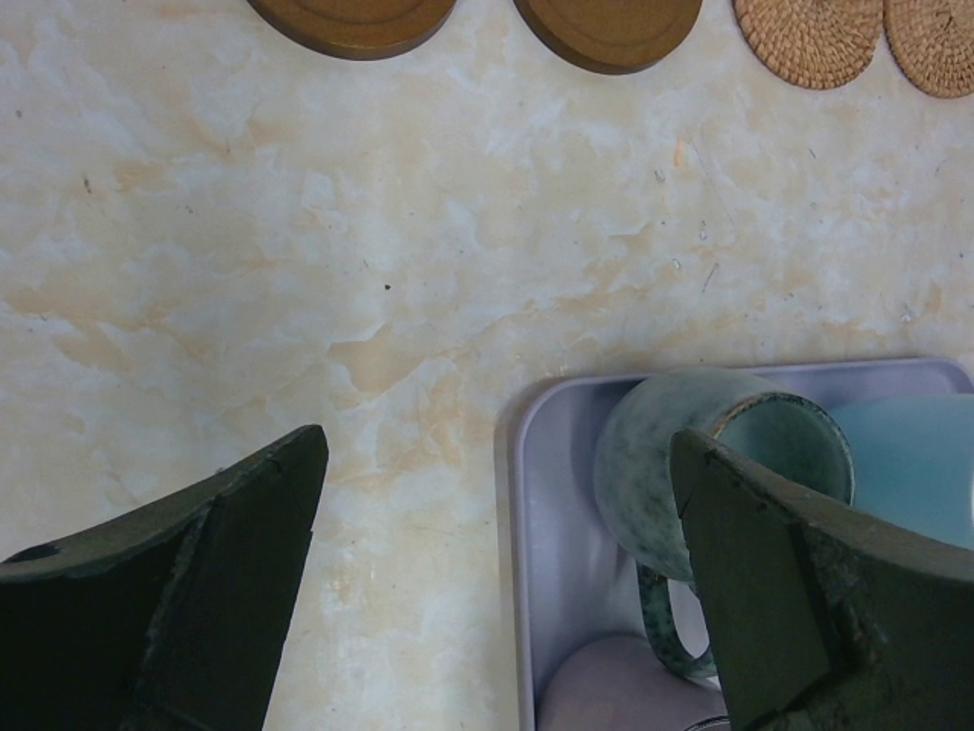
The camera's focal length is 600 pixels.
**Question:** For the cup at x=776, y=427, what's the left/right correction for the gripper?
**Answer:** Right 12.3 cm

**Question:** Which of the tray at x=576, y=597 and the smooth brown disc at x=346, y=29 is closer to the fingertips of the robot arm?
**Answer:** The tray

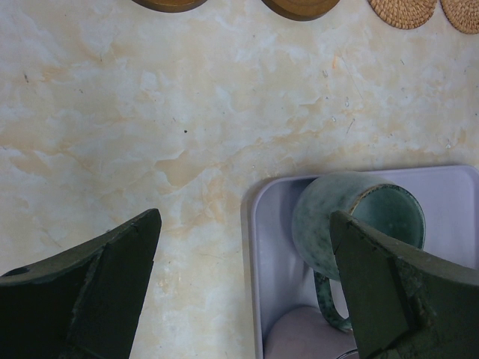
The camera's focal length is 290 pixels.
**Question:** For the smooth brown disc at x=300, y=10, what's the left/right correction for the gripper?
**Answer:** Right 5.2 cm

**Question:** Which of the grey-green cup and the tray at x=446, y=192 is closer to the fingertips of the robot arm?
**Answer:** The grey-green cup

